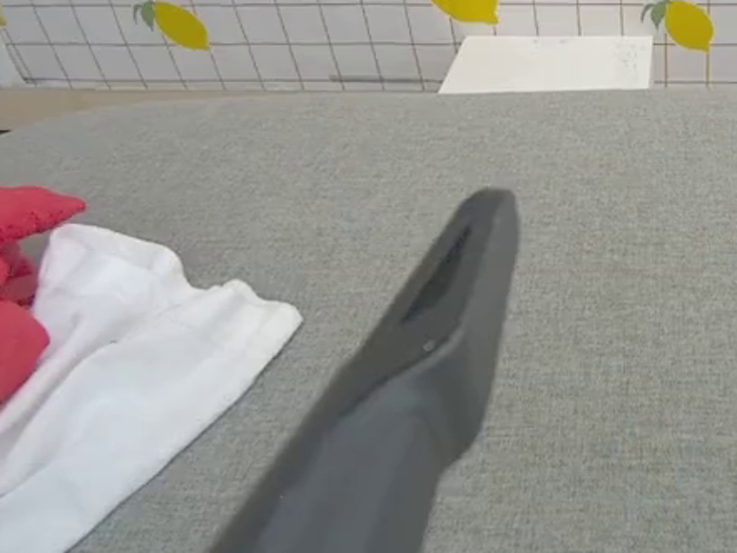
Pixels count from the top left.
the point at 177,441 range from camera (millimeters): 281
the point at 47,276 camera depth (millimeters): 306
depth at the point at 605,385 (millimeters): 253
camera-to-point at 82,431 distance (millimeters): 277
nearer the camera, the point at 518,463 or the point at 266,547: point at 266,547
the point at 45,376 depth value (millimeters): 284
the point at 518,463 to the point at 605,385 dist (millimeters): 36
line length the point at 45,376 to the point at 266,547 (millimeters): 230
